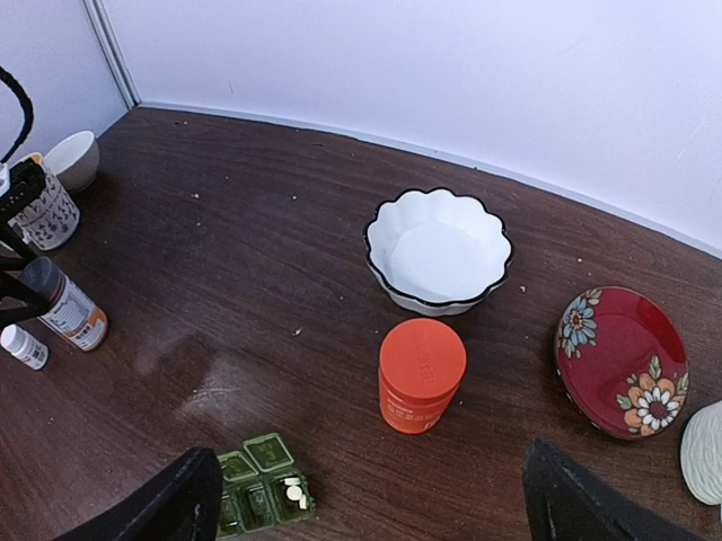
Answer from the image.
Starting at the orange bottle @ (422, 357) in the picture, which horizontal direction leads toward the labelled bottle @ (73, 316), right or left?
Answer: left
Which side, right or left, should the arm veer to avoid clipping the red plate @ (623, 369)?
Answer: left
